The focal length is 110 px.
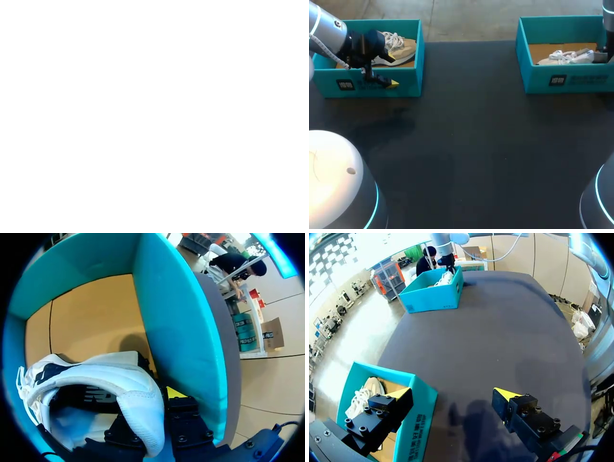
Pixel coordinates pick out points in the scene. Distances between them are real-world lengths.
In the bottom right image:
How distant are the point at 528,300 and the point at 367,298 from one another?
6586 mm

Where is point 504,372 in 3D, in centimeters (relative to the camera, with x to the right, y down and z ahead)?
(13.7, 7.7, 33.1)

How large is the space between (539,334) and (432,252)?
1.809 meters

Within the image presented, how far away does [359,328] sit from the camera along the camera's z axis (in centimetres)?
231.3

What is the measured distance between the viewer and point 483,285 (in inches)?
26.68

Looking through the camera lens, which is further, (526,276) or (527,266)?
(527,266)

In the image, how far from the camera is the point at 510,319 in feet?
1.501

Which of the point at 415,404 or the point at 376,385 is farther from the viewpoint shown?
the point at 376,385

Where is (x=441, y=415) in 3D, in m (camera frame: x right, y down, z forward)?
(-0.055, 0.197, 0.280)

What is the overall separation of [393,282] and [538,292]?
3242 millimetres

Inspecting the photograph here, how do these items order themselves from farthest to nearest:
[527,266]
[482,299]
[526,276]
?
[527,266]
[526,276]
[482,299]

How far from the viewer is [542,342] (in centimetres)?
36.9

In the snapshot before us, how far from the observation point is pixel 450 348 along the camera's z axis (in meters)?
0.414

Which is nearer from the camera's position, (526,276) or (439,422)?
(439,422)

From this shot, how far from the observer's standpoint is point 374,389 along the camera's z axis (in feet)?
0.895

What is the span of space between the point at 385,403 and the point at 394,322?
2.436 m

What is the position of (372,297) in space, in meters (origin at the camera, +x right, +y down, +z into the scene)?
(-4.099, -2.352, 3.647)

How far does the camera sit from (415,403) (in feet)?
0.668

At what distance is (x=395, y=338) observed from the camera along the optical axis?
49.7cm

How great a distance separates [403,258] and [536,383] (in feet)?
27.027

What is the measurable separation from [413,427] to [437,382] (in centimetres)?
17.4

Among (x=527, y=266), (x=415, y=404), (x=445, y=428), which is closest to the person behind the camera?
(x=415, y=404)

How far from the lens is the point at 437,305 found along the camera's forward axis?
546 mm
